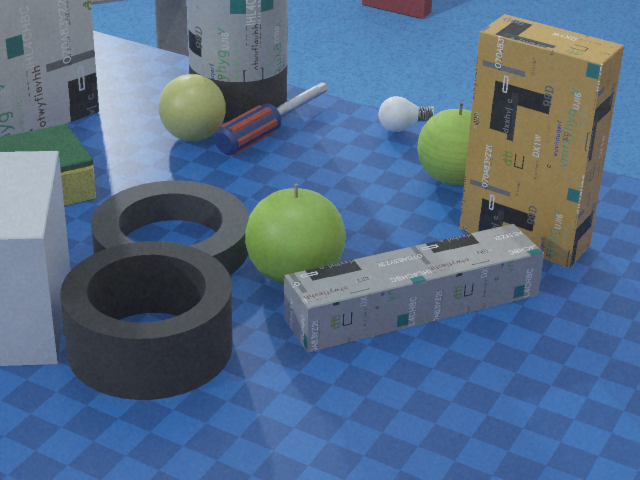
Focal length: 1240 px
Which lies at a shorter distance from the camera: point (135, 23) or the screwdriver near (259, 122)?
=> screwdriver near (259, 122)
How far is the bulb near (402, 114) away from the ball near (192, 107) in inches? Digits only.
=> 7.1
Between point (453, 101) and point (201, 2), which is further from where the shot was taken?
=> point (453, 101)
